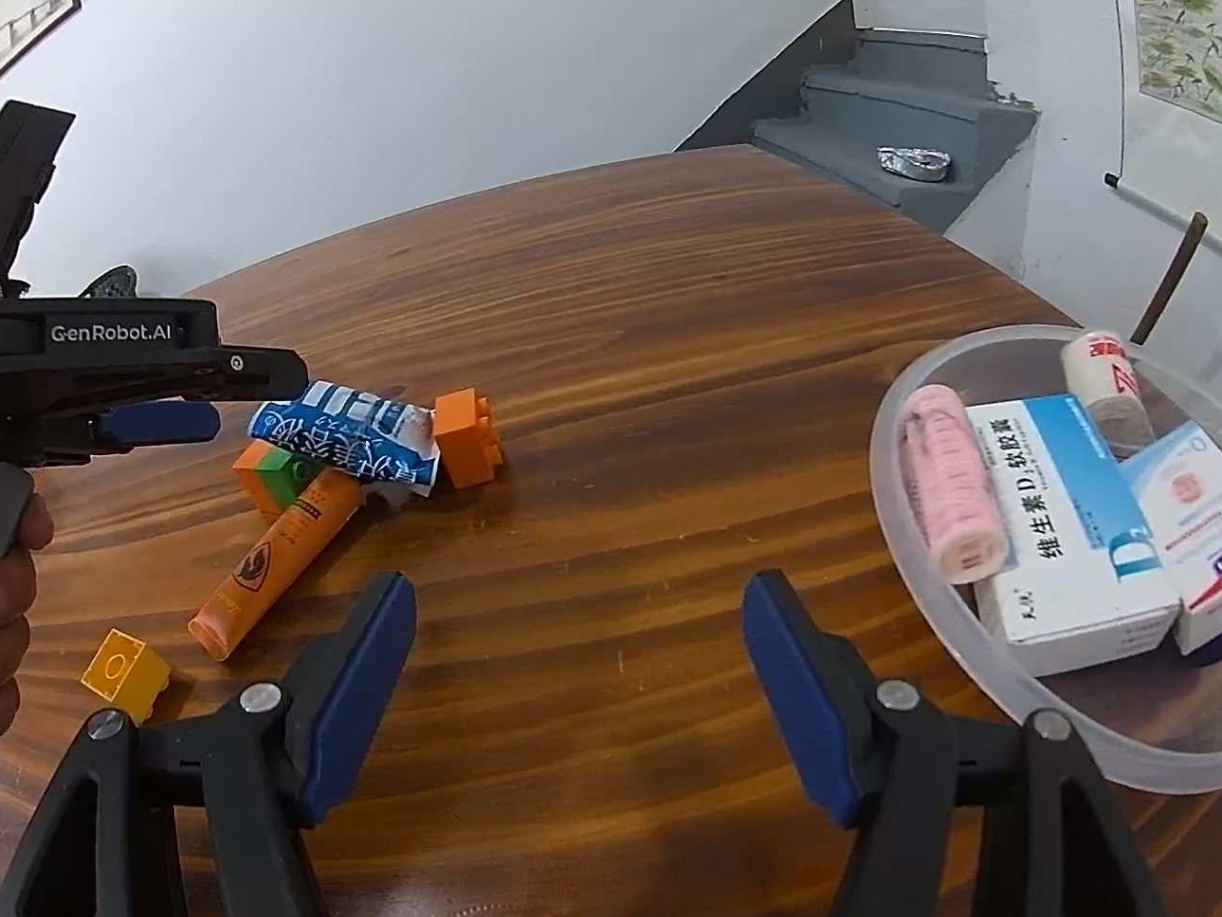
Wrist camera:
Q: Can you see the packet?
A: Yes.
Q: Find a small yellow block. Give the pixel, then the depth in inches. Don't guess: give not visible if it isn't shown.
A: (122, 669), 7 inches
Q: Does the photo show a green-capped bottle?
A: No.
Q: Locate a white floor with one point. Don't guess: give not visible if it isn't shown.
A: not visible
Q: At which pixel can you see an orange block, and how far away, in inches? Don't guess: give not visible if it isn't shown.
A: (468, 438), 10 inches
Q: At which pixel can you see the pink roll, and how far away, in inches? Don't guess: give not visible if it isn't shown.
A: (955, 498), 6 inches
